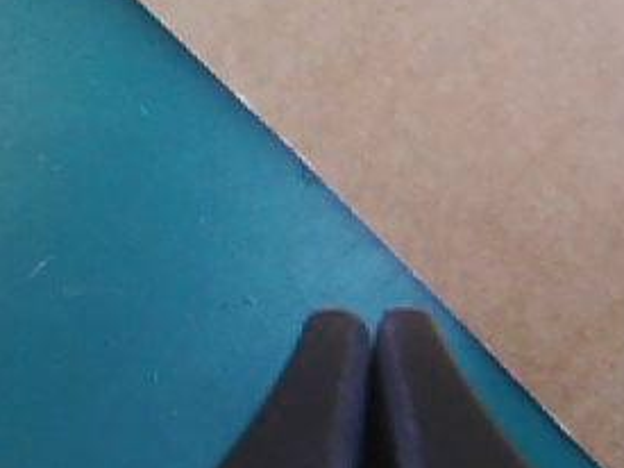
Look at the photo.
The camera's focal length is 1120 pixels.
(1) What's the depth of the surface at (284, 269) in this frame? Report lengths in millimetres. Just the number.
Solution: 191
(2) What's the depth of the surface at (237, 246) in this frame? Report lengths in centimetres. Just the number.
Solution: 19.3
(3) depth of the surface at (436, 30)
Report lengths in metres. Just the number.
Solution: 0.185
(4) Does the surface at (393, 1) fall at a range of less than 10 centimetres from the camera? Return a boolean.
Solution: False
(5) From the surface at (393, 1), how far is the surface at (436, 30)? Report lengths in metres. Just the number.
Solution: 0.009
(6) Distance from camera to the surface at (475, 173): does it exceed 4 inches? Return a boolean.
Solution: True
